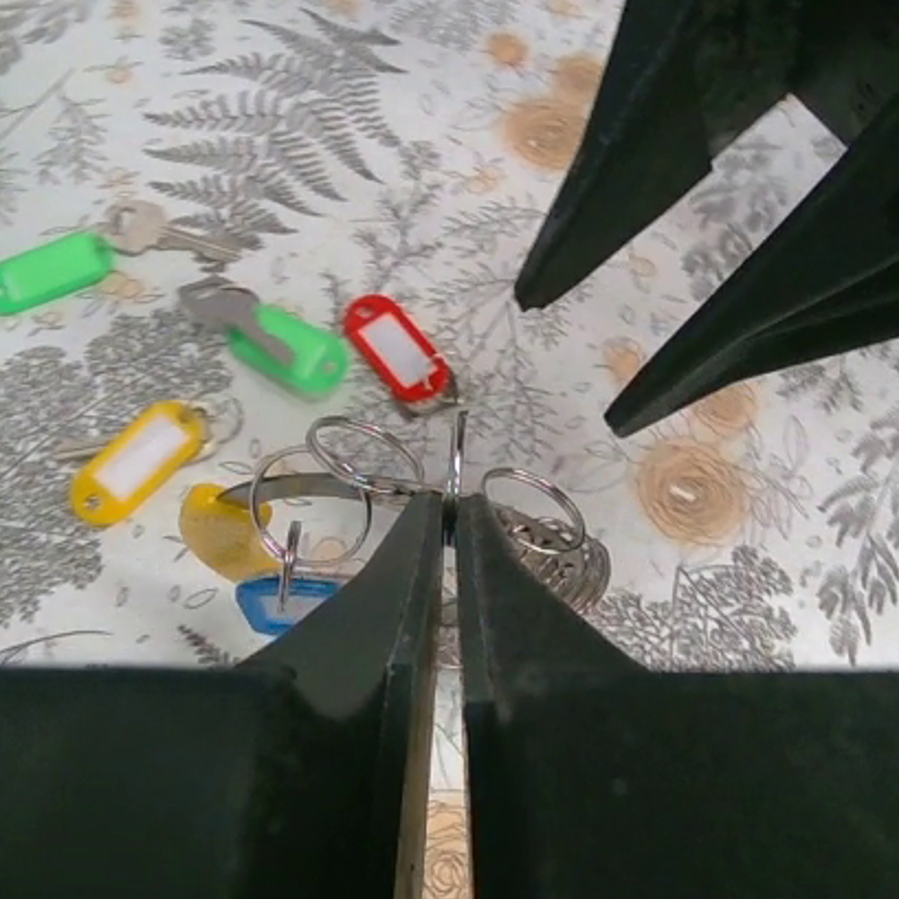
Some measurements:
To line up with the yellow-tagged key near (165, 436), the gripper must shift left.
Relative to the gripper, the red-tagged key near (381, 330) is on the left.
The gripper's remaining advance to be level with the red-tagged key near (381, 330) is 138 mm.
